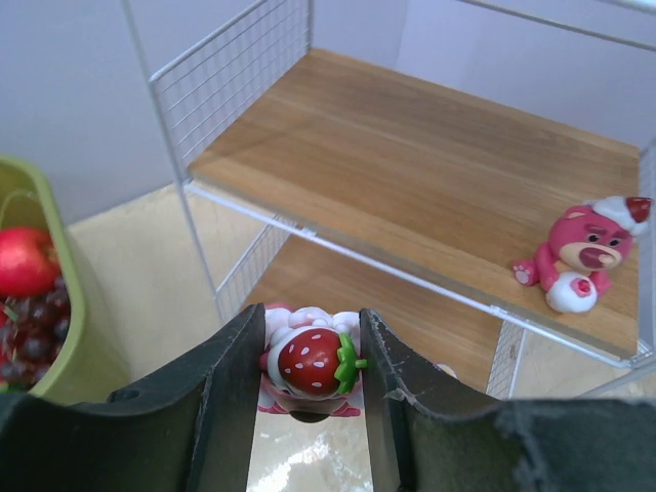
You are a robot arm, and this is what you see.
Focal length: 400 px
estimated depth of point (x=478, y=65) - 56.4 cm
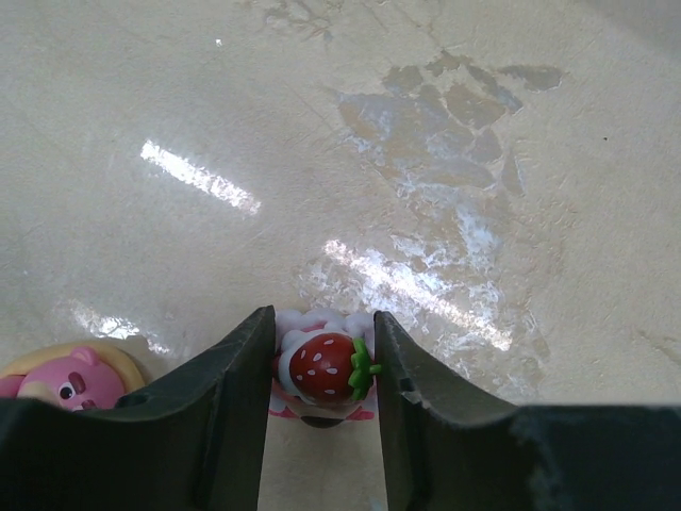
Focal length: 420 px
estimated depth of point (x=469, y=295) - 19.4 cm
